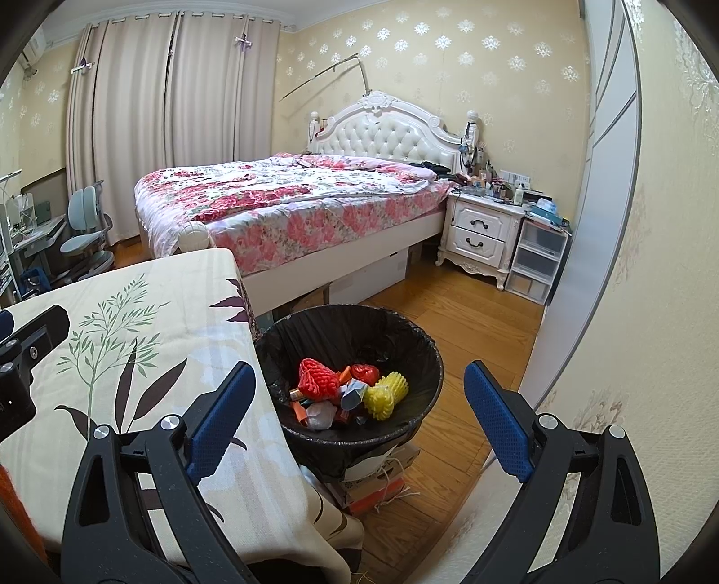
Question: Find the real distance, not the image one, between the white nightstand near [481, 234] and the black-lined trash bin near [396, 328]. Round it.
Answer: From the white nightstand near [481, 234] to the black-lined trash bin near [396, 328] it is 1.50 m.

Question: Next: the cardboard box near [378, 490] or the white nightstand near [481, 234], which is closer to the camera?
Answer: Between the cardboard box near [378, 490] and the white nightstand near [481, 234], the one that comes first in depth is the cardboard box.

Question: Tell me if the black-lined trash bin near [396, 328] is nearer to the camera than 0.8 m.
Answer: yep

Question: Need the closer of pixel [317, 286] and pixel [401, 250] to the camera.
Answer: Comparing pixel [317, 286] with pixel [401, 250], the nearer to the camera is pixel [317, 286].

